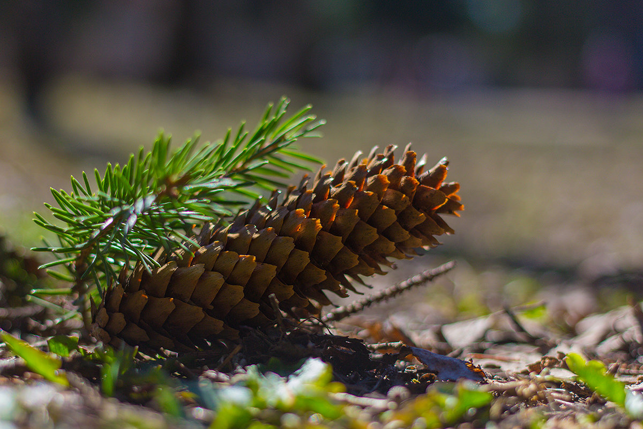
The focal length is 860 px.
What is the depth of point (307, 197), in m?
0.249
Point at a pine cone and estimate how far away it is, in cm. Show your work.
Pixel: (283, 253)
Endpoints: (95, 335), (457, 184)
Apparent size = √((457 - 95)² + (335 - 184)²) = 392 px
True size ≈ 11.2 cm
Distance = focal length × true size / apparent size = 860 × 11.2 / 392 = 24.6 cm
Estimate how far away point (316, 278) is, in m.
0.244
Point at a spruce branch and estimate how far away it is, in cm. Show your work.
Pixel: (170, 196)
Endpoints: (36, 250), (321, 121)
Apparent size = √((321 - 36)² + (250 - 121)²) = 313 px
True size ≈ 8.9 cm
Distance = focal length × true size / apparent size = 860 × 8.9 / 313 = 24.5 cm
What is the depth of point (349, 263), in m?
0.245
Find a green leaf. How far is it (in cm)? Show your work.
Pixel: (597, 378)
Endpoints: (567, 355), (624, 399)
Apparent size = √((624 - 567)² + (399 - 355)²) = 72 px
True size ≈ 2.0 cm
Distance = focal length × true size / apparent size = 860 × 2.0 / 72 = 23.9 cm
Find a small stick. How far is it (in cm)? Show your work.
Pixel: (387, 293)
Endpoints: (321, 321), (454, 264)
Apparent size = √((454 - 321)² + (321 - 264)²) = 145 px
True size ≈ 4.5 cm
Distance = focal length × true size / apparent size = 860 × 4.5 / 145 = 26.7 cm
